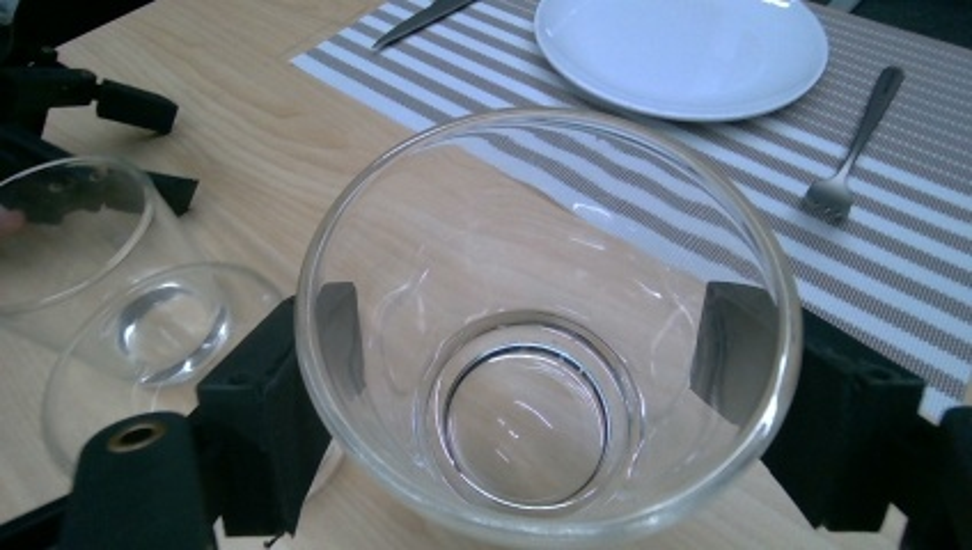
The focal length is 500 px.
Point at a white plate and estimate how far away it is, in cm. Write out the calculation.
Position in the image: (684, 60)
Endpoints: (549, 60), (826, 60)
Span in pixels = 826 − 549 = 277 px
True span ≈ 18.4 cm
Depth = focal length × true span ÷ span in pixels = 500 × 18.4 ÷ 277 = 33.2 cm
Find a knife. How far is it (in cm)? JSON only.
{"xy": [409, 24], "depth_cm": 39.0}
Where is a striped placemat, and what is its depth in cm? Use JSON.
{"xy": [881, 269], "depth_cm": 26.0}
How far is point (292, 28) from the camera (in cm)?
39.7
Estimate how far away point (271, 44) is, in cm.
38.5
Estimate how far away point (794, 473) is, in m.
0.08
